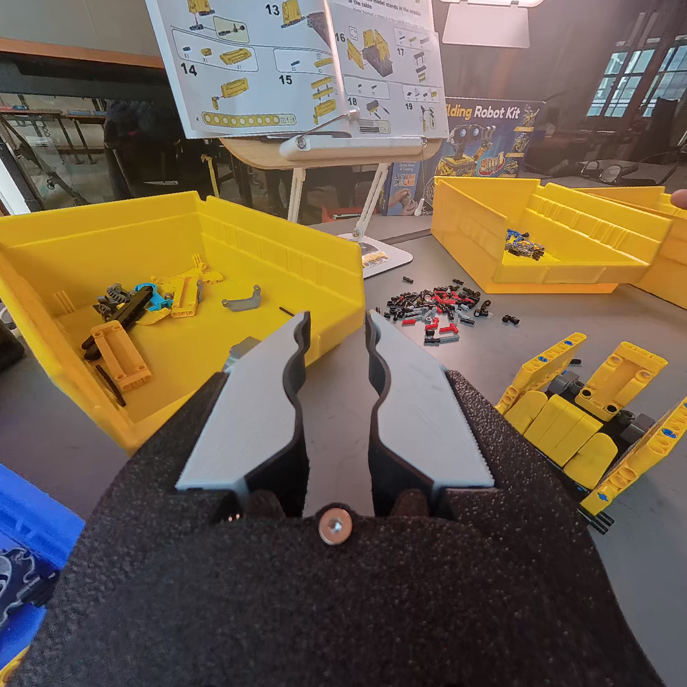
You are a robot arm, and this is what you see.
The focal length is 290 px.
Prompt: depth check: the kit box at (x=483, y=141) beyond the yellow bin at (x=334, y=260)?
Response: yep

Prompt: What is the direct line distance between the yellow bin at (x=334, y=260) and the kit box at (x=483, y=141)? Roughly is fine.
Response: 60cm

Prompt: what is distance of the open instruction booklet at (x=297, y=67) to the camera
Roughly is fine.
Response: 28cm

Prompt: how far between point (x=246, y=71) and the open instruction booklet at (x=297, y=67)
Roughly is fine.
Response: 5cm

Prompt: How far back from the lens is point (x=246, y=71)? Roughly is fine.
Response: 27cm

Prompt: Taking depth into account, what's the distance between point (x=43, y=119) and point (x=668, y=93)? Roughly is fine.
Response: 726cm

